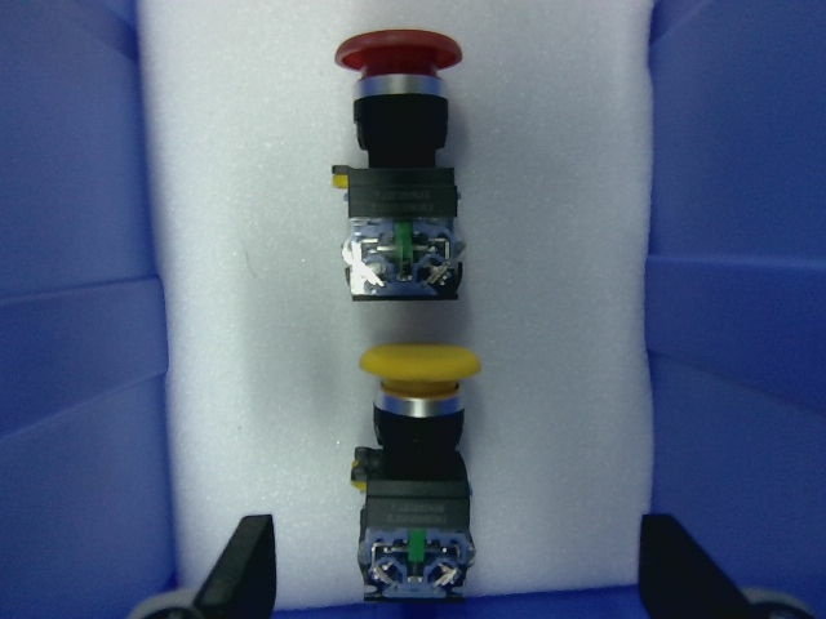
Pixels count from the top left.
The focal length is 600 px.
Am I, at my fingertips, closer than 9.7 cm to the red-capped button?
no

